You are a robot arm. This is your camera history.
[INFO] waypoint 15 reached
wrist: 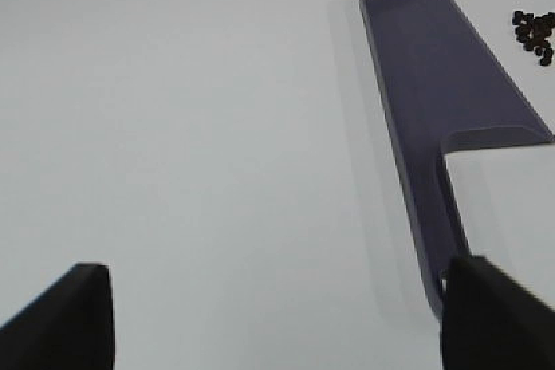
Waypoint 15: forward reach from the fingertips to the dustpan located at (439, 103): 38.0 cm
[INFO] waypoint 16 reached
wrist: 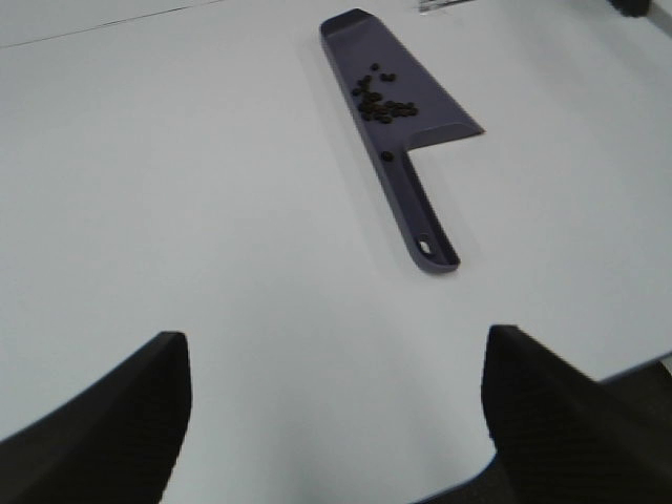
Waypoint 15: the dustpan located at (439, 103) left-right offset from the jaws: 13.3 cm right
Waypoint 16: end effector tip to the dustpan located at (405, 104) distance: 43.2 cm
